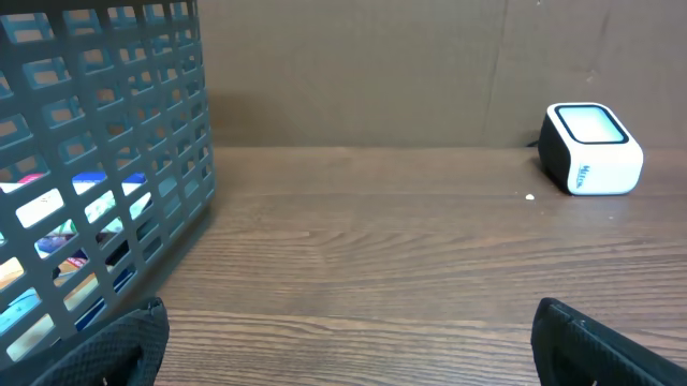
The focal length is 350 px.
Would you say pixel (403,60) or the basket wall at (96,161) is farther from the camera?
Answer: pixel (403,60)
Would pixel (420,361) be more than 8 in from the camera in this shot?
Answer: Yes
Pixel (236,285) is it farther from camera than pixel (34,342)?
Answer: Yes
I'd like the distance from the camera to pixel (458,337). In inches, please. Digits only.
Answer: 11.1
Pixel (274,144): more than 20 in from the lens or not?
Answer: Yes
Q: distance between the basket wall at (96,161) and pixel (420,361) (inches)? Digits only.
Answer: 10.8
